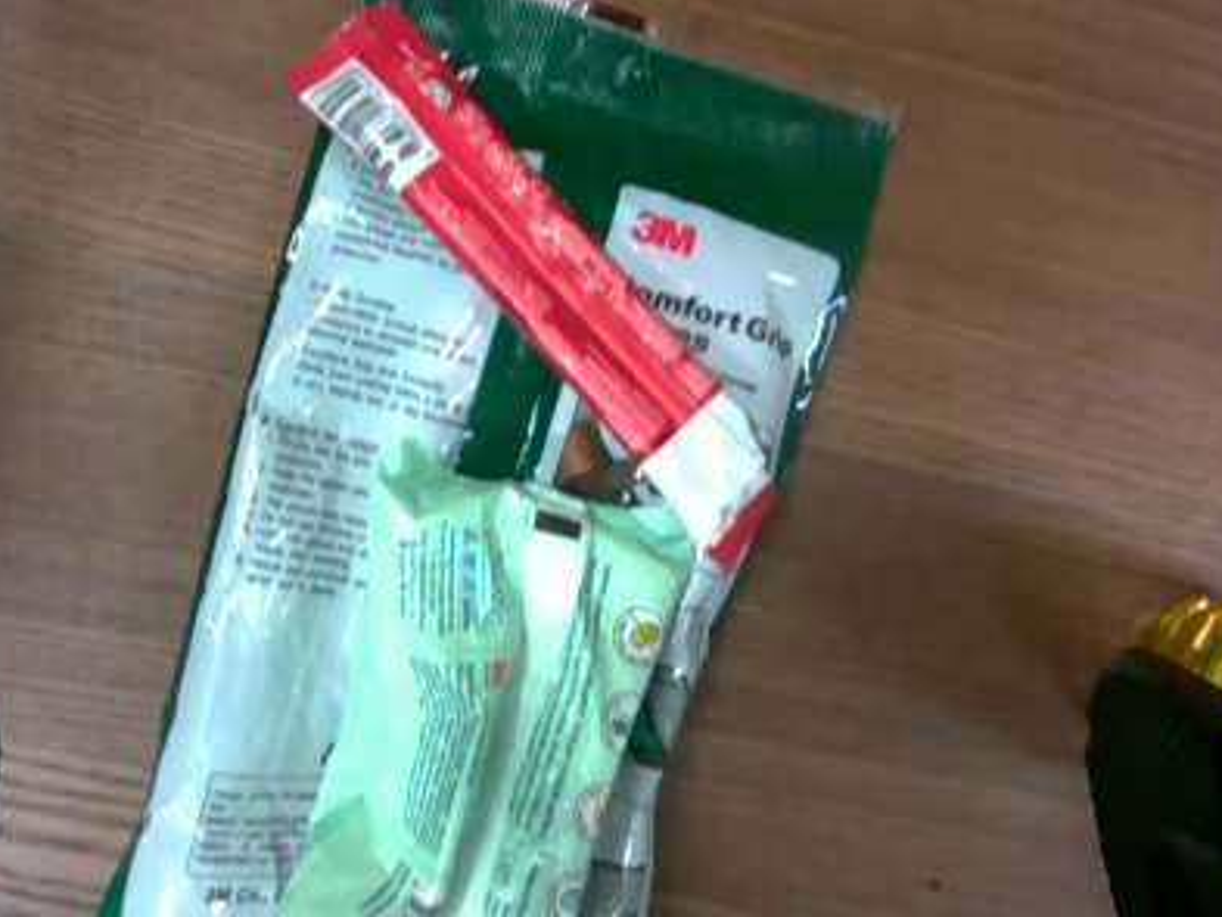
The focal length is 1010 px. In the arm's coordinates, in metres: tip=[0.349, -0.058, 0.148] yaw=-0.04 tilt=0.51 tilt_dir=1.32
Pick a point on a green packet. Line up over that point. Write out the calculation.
Green packet: pixel (523, 576)
Going straight down, the gripper lands at: (495, 538)
Gap right in the picture ≈ 0.006 m
Gap up in the picture ≈ -0.009 m
Picture right, in the arm's axes = (cos(yaw), sin(yaw)) = (cos(-0.04), sin(-0.04)) = (0.999, -0.040)
Picture up, in the arm's axes = (-sin(yaw), cos(yaw)) = (0.040, 0.999)
Move = gap right × picture right + gap up × picture up = 0.006 × (0.999, -0.040) + (-0.009) × (0.040, 0.999) = (0.006, -0.009) m
Goal = tip + move = (0.349, -0.058) + (0.006, -0.009) = (0.355, -0.067) m
Length of the move = √(0.006² + (-0.009)²) = 0.011 m
Lined up to begin with (within 0.02 m)? 0.011 < 0.02, so yes
